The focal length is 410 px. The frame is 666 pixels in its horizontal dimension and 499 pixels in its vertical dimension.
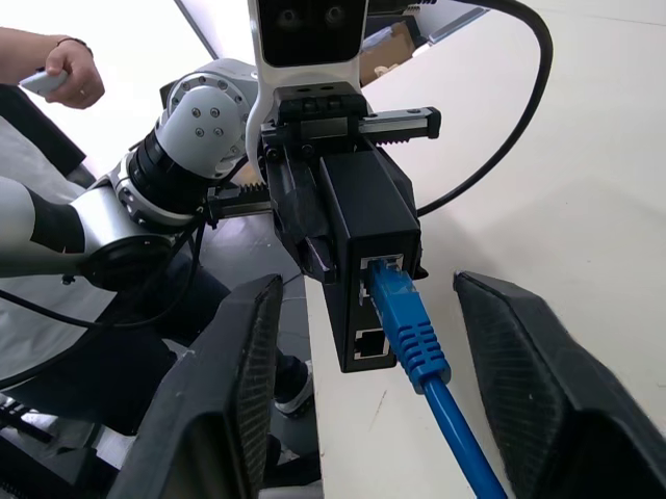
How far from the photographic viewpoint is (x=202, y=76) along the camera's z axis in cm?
24.8

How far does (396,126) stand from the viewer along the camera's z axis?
165 mm

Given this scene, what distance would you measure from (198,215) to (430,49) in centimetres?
49.9

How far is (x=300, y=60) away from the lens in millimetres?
164

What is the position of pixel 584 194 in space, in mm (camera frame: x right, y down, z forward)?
(168, -36, 267)

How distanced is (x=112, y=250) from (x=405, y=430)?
22.4 cm

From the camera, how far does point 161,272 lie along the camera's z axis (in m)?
0.314

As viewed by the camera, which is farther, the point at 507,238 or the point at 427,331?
the point at 507,238

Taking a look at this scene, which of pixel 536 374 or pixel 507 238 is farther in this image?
pixel 507 238

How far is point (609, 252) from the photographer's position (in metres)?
0.229

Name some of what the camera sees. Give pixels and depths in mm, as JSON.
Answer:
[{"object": "small black box", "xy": [364, 234], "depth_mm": 110}]

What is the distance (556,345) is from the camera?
6.7 cm

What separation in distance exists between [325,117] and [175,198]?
0.170 metres

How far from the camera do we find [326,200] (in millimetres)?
130

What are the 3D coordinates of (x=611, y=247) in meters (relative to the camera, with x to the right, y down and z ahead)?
(0.162, -0.001, 0.231)

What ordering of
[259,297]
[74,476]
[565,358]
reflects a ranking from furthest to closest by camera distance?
[74,476]
[259,297]
[565,358]

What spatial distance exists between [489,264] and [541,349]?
0.213 metres

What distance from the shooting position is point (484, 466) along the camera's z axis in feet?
0.241
